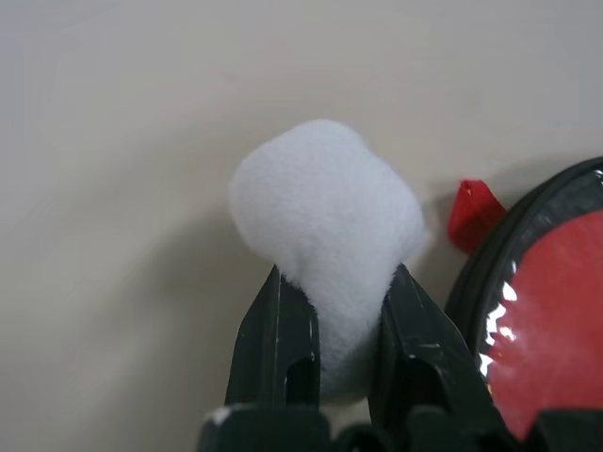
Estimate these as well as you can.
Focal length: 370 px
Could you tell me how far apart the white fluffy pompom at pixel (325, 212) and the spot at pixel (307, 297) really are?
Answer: 16 millimetres
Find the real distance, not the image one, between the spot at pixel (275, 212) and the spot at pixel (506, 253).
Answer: 84 millimetres
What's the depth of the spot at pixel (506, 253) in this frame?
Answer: 117 millimetres
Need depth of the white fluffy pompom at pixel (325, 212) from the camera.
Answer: 71 millimetres
